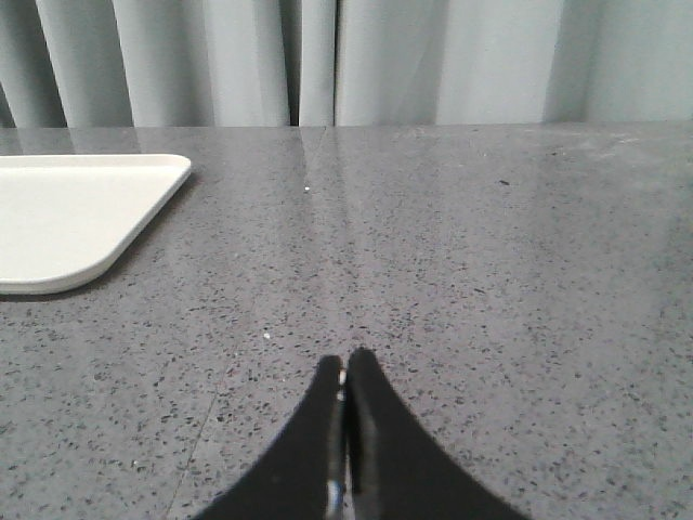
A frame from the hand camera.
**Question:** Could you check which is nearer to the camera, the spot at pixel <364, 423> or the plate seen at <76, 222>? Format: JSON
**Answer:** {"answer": "spot at pixel <364, 423>"}

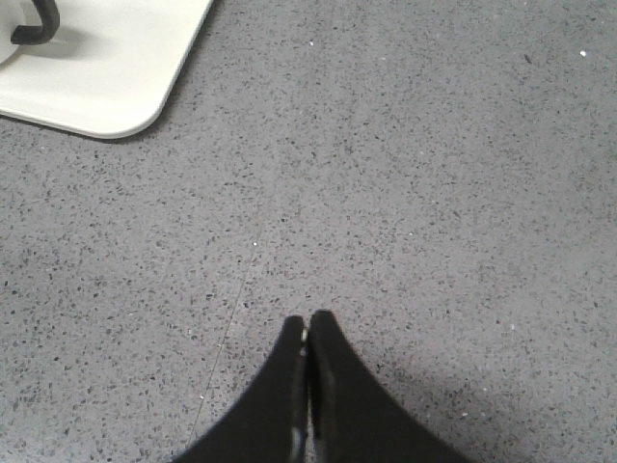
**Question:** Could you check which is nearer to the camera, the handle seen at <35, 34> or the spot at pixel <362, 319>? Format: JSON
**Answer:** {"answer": "spot at pixel <362, 319>"}

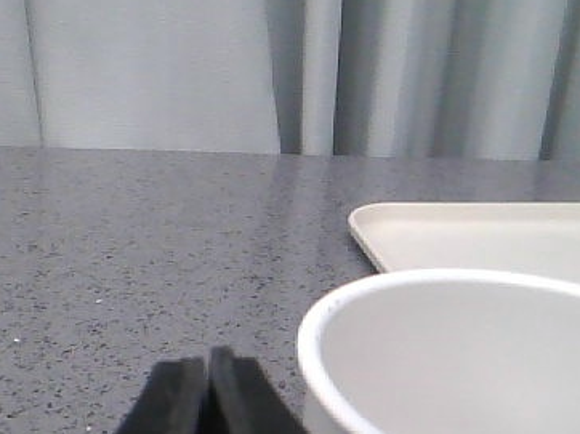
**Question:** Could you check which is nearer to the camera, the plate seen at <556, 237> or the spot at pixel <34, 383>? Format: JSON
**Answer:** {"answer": "spot at pixel <34, 383>"}

